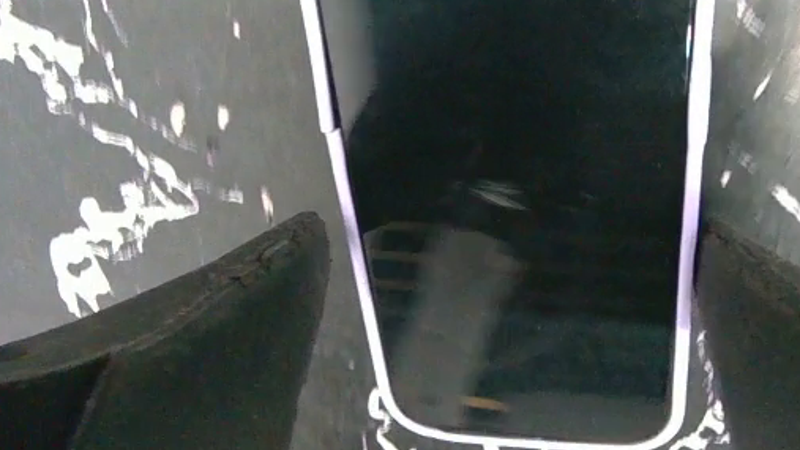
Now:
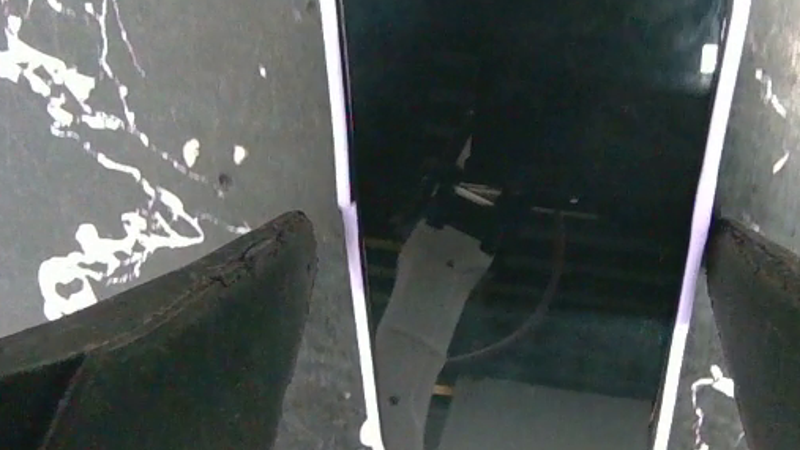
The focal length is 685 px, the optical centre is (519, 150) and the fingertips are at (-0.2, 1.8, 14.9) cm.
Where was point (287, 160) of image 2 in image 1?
[269, 119]
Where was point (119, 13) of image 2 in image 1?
out of view
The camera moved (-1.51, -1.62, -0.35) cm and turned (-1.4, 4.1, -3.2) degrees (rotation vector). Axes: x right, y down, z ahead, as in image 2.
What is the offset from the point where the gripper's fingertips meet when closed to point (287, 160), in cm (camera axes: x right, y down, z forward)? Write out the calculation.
In image 1: (269, 119)
Lens distortion: small
Corrected for the turn = (269, 119) rotated by (1.4, -4.1, 3.2) degrees = (214, 85)
Shift in y = 85 - 160 = -75 px
Pixels from centre = 85 - 150 = -65 px
Depth = (focal length * move down - pixels from centre * move ahead) / shift = (685 * (-1.62) - (-65) * (-0.35)) / (-75) = (-1109.7 - 22.75) / (-75) = -1132.45 / (-75) = 15.1 cm
Right of the camera = (x - centre x) * depth / focal length = (287 - 519) * 15.1 / 685 = -5.1 cm
Down from the camera = (y - centre y) * depth / focal length = (160 - 150) * 15.1 / 685 = 0.2 cm
From the fingertips = (right, down, depth) - fingertips = (-5.1, 0.2, 15.1) - (-0.2, 1.8, 14.9) = (-4.9, -1.6, 0.2) cm
Would the fingertips close on that exact spot? maybe
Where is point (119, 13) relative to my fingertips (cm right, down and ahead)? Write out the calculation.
In image 1: out of view, so can't triangulate
Estimated depth: about 14.1 cm
Right of the camera = (x - centre x) * depth / focal length = (119 - 519) * 14.1 / 685 = -8.2 cm
Down from the camera = (y - centre y) * depth / focal length = (13 - 150) * 14.1 / 685 = -2.8 cm
From the fingertips = (right, down, depth) - fingertips = (-8.2, -2.8, 14.1) - (-0.2, 1.8, 14.9) = (-8.0, -4.6, -0.8) cm
Would the fingertips close on that exact spot? no
